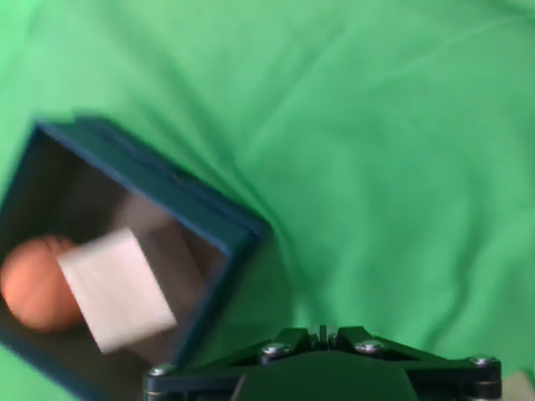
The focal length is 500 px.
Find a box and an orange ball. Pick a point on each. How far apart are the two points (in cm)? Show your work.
Box: at (95, 184), depth ≈ 38.5 cm
Orange ball: at (37, 294), depth ≈ 33.9 cm
Gap in the image plane ≈ 7.7 cm
Depth gap = 38.5 − 33.9 = 4.6 cm
Total distance = √(gap in the image plane² + depth gap²) = √(7.7² + 4.6²) = 9.0 cm
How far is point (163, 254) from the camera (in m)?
0.34
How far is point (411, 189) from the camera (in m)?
0.36
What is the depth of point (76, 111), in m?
0.38
